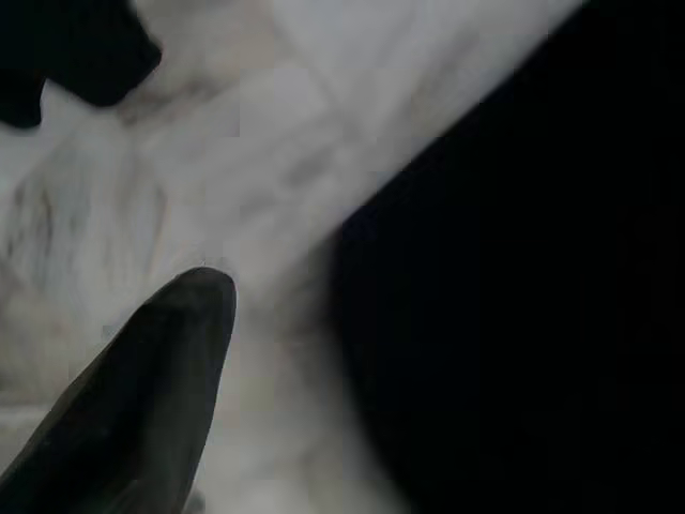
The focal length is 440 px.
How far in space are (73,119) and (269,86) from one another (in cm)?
37.5

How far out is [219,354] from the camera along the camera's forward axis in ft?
0.306

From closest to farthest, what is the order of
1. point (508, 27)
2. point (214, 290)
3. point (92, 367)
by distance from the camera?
point (92, 367)
point (214, 290)
point (508, 27)

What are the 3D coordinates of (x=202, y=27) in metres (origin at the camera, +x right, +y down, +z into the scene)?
(-0.256, -0.410, 0.773)

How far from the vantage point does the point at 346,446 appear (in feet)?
2.450

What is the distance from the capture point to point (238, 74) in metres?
0.755

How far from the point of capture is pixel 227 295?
0.097 metres

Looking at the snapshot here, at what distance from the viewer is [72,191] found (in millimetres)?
785

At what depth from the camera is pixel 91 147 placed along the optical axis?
2.574 feet

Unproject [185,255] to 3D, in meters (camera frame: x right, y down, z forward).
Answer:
(-0.270, -0.004, 0.732)

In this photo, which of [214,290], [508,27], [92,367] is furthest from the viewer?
[508,27]

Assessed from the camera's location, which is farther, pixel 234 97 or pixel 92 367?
pixel 234 97

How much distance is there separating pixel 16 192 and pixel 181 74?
381mm

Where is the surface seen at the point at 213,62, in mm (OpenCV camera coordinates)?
(-234, -343, 765)

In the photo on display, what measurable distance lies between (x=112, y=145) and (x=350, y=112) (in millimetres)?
433

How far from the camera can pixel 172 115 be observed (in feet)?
2.512

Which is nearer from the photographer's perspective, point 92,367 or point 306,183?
point 92,367

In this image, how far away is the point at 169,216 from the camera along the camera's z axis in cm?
74.3

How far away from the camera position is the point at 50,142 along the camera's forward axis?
800 mm

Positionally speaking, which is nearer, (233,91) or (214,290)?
(214,290)

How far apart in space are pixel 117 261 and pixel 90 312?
0.342ft

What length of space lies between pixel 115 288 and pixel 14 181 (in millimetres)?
296

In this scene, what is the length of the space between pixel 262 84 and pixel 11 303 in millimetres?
613
